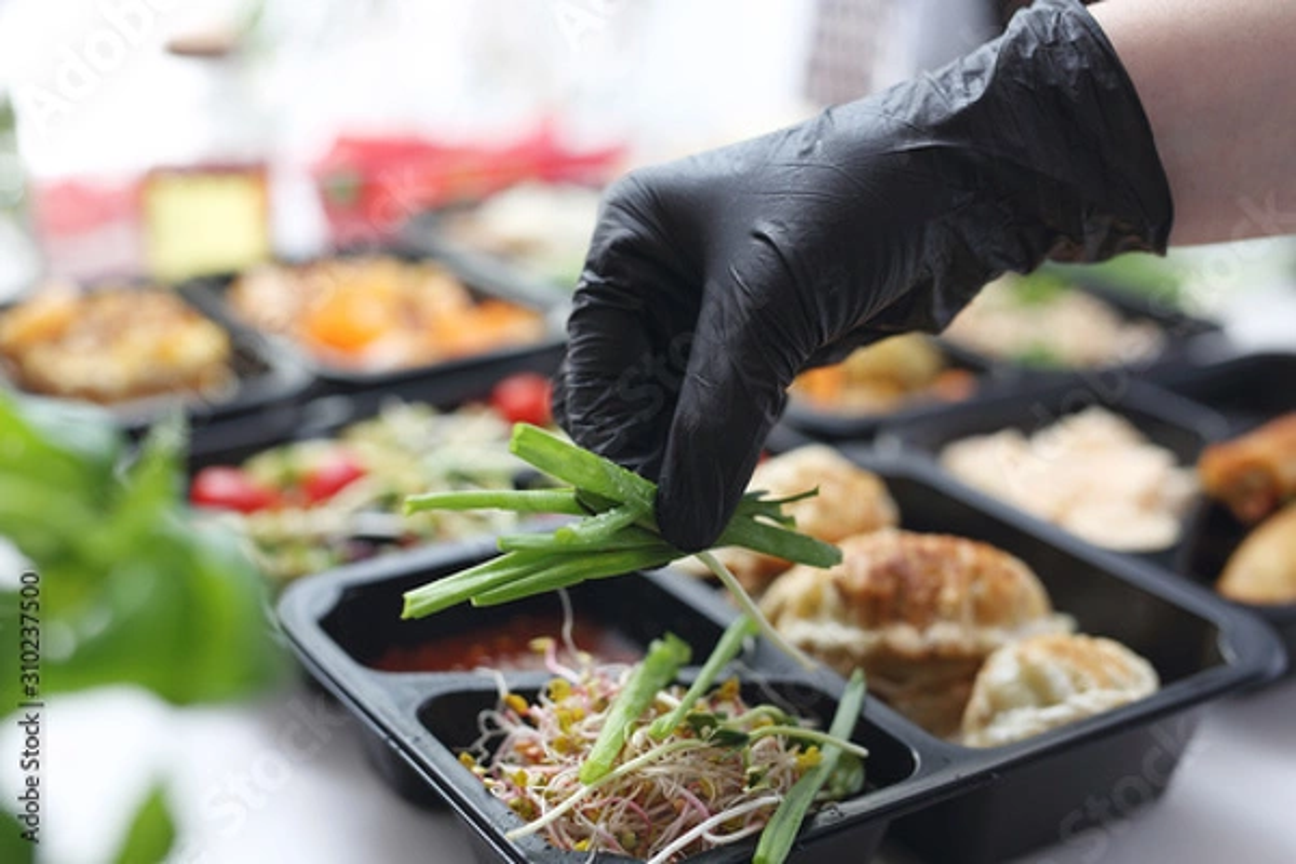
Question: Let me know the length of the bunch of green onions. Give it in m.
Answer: 0.108 metres end to end.

